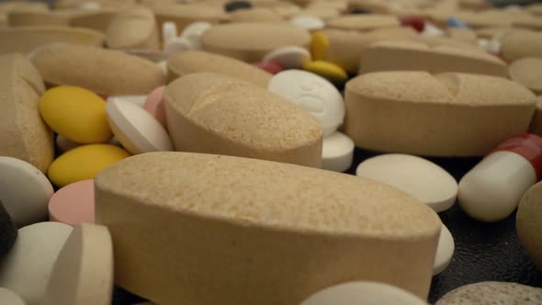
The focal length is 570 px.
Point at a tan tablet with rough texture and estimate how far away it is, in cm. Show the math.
Position in the image: (434, 112)
Endpoints: (346, 112), (532, 112)
Span in pixels = 532 - 346 = 186 px
Real span ~ 1.8 cm
Distance from the camera = focal length * real span / span in pixels = 570 * 1.8 / 186 = 5.5 cm
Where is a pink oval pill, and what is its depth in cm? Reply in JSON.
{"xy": [73, 203], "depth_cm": 4.4}
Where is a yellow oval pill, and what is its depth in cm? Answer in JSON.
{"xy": [84, 163], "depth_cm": 4.8}
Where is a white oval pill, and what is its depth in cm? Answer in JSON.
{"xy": [412, 178], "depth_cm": 4.9}
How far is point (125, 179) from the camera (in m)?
0.037
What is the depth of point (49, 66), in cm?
6.0
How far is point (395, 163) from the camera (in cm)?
5.1
